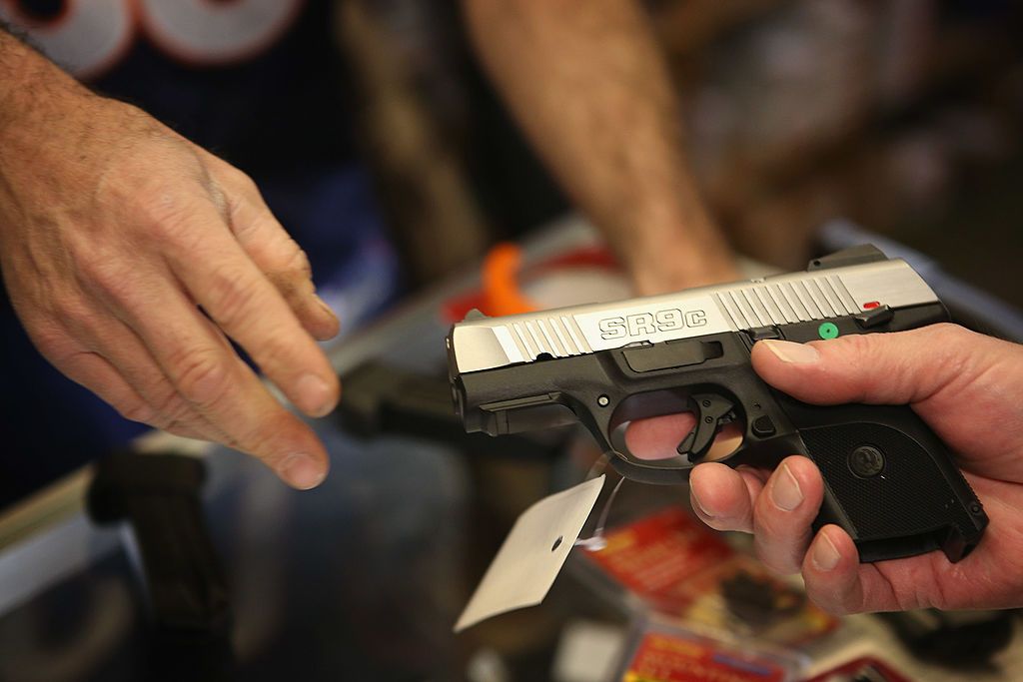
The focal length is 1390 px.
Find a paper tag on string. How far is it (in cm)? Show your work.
Location: (531, 553)
Edges: (461, 631), (601, 475)
Apparent span = sqrt((601 - 461)**2 + (631 - 475)**2) = 210 px
Real span ~ 7.0 cm
Depth = focal length * real span / apparent span = 1390 * 7.0 / 210 = 46.3 cm
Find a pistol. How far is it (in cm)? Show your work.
Location: (724, 387)
Edges: (451, 335), (949, 453)
Apparent span = sqrt((949 - 451)**2 + (453 - 335)**2) = 512 px
Real span ~ 17.2 cm
Depth = focal length * real span / apparent span = 1390 * 17.2 / 512 = 46.7 cm
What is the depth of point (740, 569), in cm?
54.5
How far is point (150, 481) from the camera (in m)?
0.56
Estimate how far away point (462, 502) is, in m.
0.60
